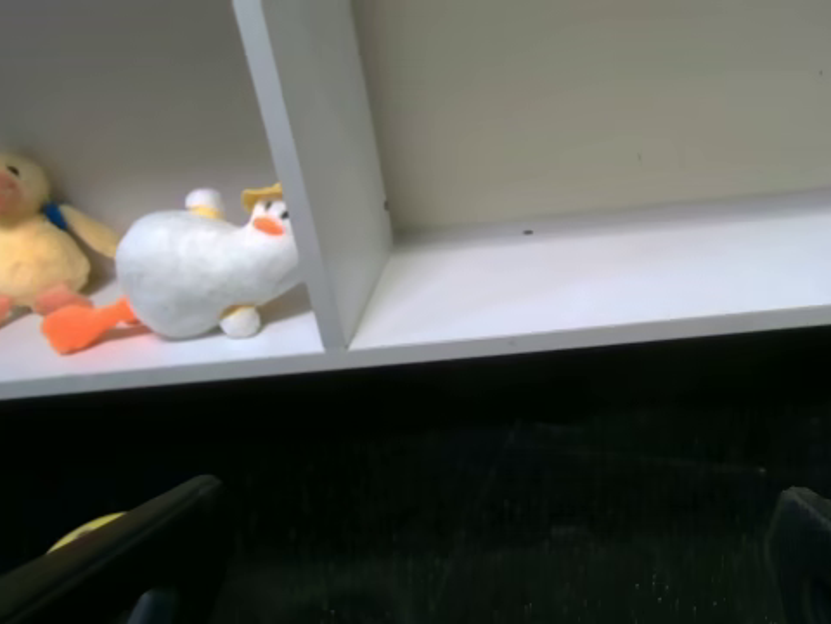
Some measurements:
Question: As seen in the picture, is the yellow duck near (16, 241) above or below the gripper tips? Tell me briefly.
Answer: In the picture, the yellow duck near (16, 241) is above the gripper tips.

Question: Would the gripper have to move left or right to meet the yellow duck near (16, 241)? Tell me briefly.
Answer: Left, judging by the image.

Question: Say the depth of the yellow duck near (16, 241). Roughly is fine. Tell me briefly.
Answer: 15 inches.

